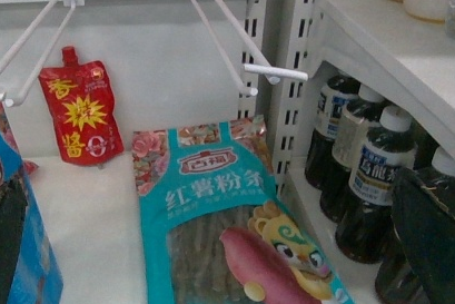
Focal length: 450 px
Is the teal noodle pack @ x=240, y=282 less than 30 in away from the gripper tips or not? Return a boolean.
true
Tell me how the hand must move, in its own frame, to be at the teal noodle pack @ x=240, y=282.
right: 2.5 in, down: 11.7 in, forward: 8.0 in
